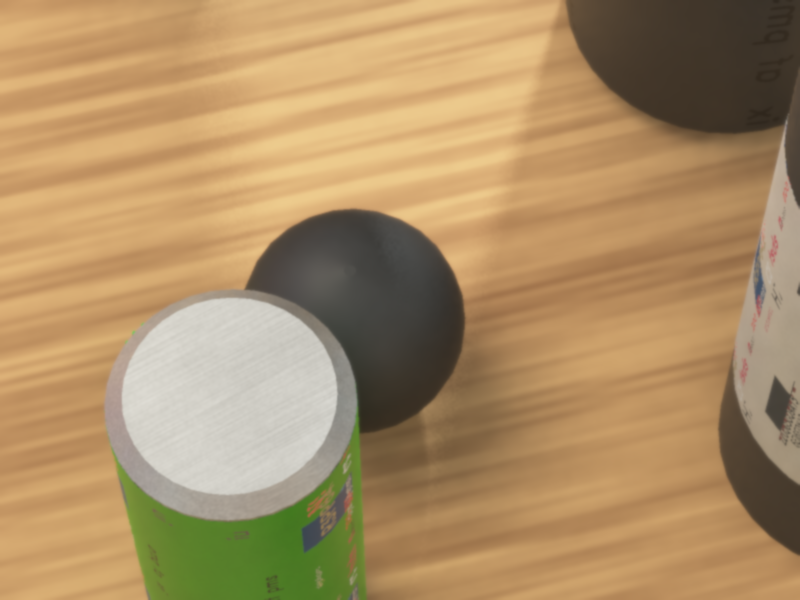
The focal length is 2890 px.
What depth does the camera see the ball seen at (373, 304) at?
69.9 cm
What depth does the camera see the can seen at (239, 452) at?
59.6 cm
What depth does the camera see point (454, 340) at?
71.5 cm
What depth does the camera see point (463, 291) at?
76.1 cm
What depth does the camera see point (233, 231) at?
76.9 cm
